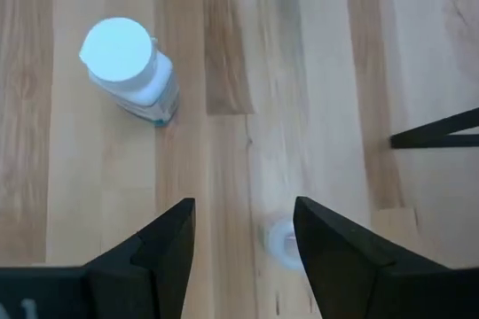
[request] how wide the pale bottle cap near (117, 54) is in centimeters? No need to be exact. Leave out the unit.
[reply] 4
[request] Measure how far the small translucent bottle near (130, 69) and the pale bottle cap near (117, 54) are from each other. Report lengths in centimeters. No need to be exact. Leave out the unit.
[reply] 1
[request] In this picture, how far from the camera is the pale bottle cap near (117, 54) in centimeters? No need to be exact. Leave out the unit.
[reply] 16
